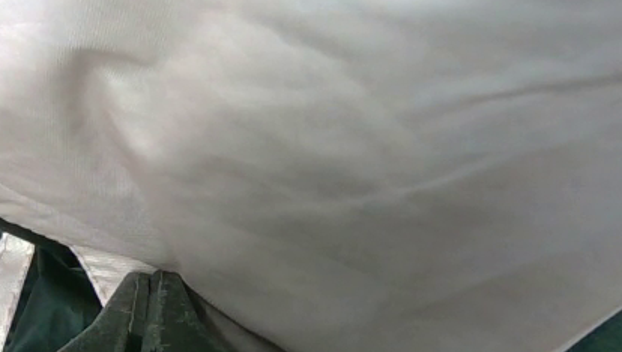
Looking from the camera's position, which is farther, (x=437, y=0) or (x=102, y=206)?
(x=102, y=206)

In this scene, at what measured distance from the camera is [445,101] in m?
0.117

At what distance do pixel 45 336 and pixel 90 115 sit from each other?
0.070 metres

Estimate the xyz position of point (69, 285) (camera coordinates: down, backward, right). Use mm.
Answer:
(28, -161, -63)

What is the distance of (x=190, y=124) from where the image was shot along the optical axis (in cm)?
12.6

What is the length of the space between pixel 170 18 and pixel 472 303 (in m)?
0.077

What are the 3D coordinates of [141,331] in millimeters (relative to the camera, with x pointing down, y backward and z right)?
(25, -103, -28)

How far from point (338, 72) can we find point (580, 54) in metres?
0.038

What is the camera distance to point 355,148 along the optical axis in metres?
0.122

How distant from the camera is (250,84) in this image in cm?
12.3

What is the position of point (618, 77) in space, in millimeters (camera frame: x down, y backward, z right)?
(-15, -113, 47)

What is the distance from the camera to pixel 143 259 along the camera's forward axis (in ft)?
0.468

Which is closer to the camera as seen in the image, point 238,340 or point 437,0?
point 437,0

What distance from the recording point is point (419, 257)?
0.124 meters

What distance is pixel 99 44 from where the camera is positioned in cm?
12.2

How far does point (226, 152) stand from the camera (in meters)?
0.127

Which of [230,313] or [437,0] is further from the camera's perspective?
[230,313]

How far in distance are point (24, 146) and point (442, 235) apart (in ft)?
0.283

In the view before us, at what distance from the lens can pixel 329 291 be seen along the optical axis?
0.429ft

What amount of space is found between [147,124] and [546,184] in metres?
0.073

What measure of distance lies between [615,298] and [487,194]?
0.027 m
